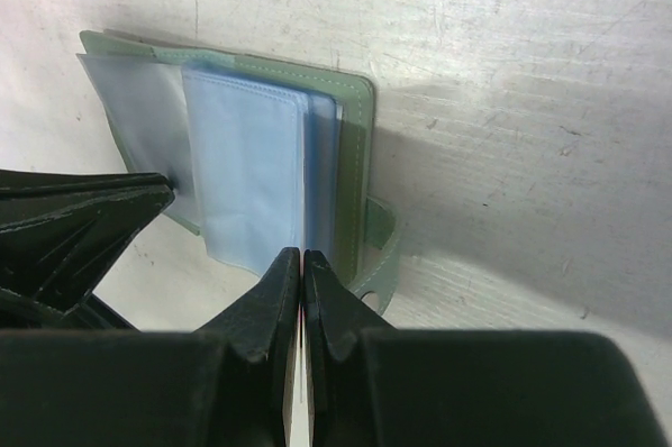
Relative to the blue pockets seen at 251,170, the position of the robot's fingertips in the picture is lower.
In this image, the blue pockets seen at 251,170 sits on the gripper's left.
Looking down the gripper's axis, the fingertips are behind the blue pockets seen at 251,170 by 4.2 centimeters.
